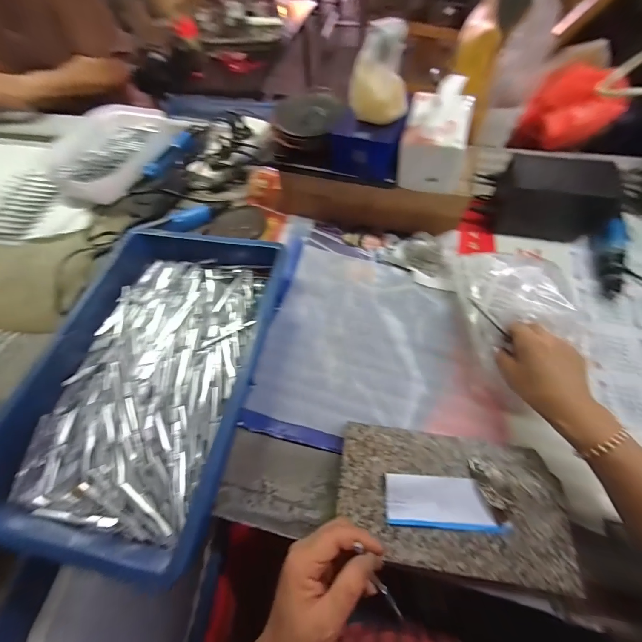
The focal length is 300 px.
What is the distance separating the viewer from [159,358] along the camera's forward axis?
1.404 feet

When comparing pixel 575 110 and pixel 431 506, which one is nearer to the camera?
pixel 431 506

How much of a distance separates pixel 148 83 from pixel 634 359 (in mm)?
1906

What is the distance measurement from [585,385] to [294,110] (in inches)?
21.73

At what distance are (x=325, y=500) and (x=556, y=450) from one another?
0.953 ft

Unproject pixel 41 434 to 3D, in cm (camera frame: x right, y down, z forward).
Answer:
(-37.0, 15.1, 39.3)

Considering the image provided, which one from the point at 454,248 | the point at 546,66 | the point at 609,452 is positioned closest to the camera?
the point at 609,452

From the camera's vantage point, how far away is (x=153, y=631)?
16.67 inches

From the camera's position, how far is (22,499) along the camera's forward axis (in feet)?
1.18

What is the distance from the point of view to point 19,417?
375 mm

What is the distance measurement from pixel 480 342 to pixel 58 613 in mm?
742

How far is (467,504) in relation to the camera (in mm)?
327

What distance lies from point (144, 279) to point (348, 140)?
40.6cm

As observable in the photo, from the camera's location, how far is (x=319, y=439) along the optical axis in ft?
1.30

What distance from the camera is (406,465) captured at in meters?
0.35

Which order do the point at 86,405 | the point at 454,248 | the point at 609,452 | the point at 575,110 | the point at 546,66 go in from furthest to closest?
1. the point at 546,66
2. the point at 575,110
3. the point at 454,248
4. the point at 86,405
5. the point at 609,452

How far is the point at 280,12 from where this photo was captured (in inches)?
62.76

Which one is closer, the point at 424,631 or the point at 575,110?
the point at 424,631

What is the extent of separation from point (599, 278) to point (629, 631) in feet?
1.48

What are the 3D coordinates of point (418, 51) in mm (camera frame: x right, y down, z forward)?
(608, -1683, 1853)

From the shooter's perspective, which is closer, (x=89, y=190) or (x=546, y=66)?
(x=89, y=190)

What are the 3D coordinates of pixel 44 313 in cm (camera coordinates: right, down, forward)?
(-49.0, -1.2, 52.6)

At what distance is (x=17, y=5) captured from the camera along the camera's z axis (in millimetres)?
806
